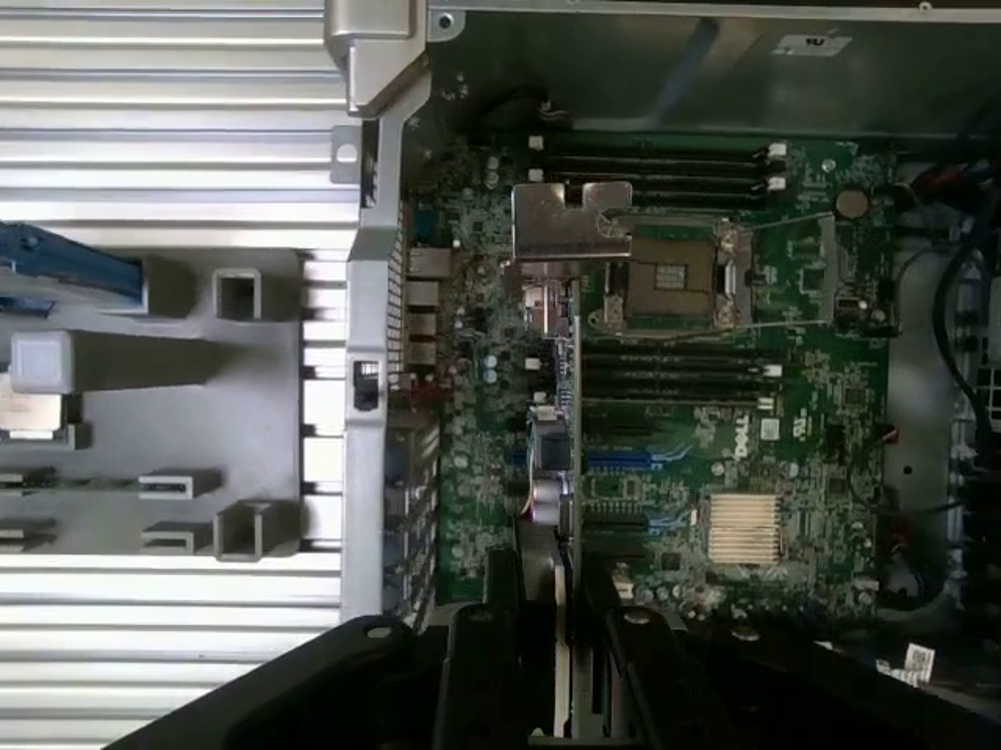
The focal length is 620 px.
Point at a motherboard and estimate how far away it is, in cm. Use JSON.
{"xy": [728, 367], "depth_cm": 38.4}
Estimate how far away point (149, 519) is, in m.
0.410
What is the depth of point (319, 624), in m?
0.421
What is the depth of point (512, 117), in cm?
36.9
